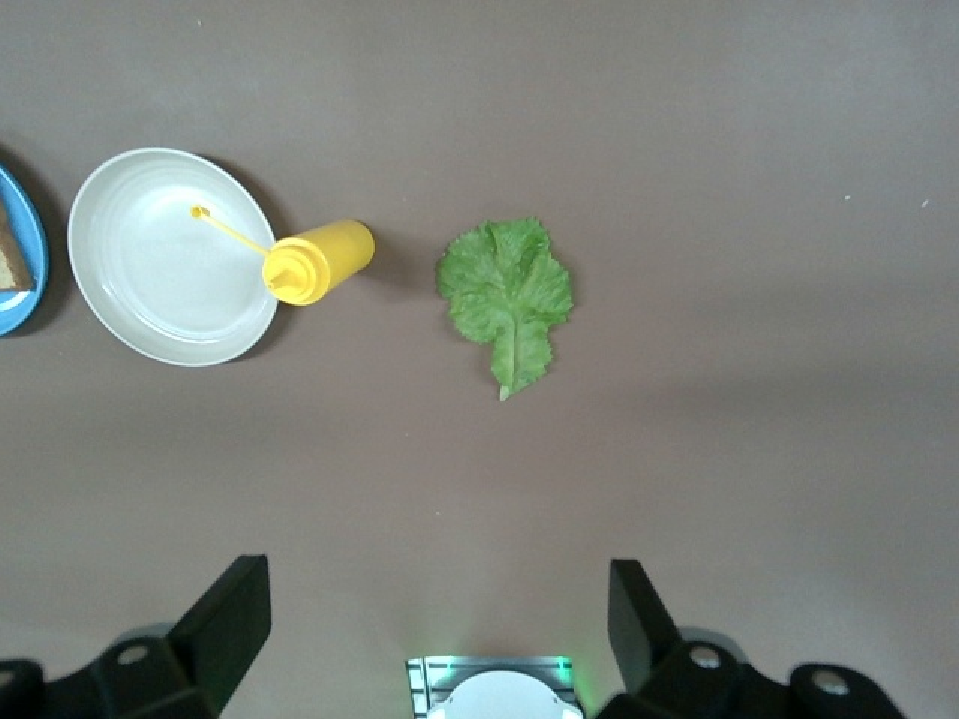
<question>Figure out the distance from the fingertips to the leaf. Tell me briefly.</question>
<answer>38.3 cm away.</answer>
